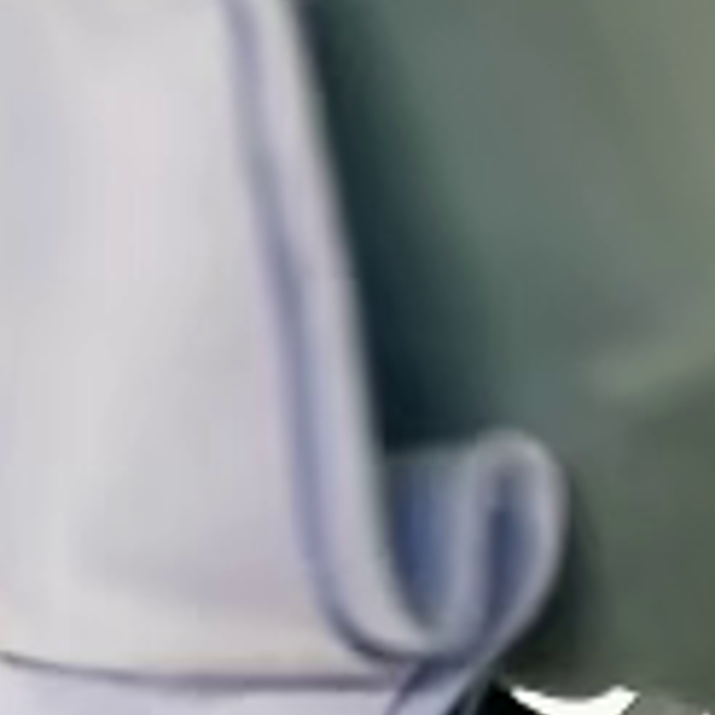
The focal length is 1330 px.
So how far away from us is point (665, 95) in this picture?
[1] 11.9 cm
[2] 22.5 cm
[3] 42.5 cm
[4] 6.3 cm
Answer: [1] 11.9 cm
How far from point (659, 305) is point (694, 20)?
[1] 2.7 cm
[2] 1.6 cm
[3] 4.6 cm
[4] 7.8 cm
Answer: [1] 2.7 cm
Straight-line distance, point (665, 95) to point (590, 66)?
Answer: 0.7 cm
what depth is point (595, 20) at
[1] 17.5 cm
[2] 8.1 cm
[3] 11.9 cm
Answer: [3] 11.9 cm
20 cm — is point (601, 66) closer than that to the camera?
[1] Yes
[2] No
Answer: [1] Yes
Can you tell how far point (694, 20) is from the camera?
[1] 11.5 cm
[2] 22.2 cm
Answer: [1] 11.5 cm
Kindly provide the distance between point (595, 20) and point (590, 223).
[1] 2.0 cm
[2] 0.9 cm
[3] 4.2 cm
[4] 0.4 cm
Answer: [1] 2.0 cm
